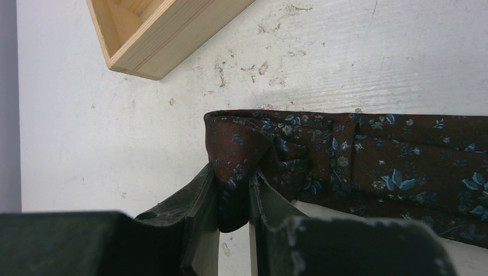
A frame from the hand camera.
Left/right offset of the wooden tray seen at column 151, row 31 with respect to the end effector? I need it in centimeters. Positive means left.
6.3
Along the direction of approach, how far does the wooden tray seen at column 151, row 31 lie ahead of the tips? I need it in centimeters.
9.7
